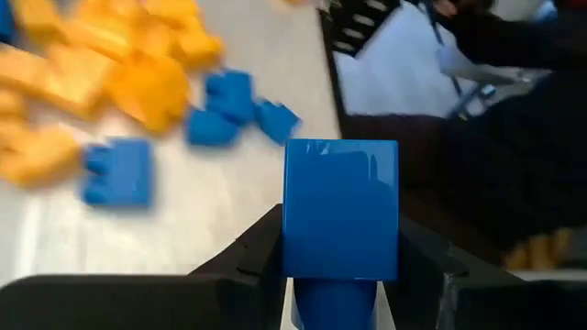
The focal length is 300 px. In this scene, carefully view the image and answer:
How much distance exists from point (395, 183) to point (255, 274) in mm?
51

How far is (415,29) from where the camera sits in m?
2.131

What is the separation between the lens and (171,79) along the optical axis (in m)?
0.310

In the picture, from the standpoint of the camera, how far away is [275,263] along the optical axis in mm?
76

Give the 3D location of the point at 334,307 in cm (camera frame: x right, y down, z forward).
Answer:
(1.2, 4.3, 9.1)

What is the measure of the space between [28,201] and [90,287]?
314 millimetres

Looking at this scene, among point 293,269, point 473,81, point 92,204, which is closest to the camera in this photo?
point 293,269

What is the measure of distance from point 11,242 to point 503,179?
73.6 centimetres

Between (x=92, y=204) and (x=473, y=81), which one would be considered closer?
(x=92, y=204)

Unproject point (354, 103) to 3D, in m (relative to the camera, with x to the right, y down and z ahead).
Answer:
(0.314, -0.350, 1.600)

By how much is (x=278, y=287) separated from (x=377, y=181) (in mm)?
42

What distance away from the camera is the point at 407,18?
2.145 m

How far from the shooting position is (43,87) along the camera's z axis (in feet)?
0.894

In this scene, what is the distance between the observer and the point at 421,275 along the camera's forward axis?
6.7 cm

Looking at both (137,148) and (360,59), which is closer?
(137,148)

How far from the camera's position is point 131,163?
0.284 m

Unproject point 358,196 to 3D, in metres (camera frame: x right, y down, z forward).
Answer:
(0.018, 0.009, 0.089)

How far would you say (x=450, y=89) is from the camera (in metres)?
2.032

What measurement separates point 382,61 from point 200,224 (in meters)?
1.791

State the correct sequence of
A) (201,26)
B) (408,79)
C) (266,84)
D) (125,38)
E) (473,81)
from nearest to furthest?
(125,38) → (201,26) → (266,84) → (473,81) → (408,79)

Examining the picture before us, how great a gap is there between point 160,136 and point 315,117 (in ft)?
0.685

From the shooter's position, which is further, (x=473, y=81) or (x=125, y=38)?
(x=473, y=81)

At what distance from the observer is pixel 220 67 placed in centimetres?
39.6
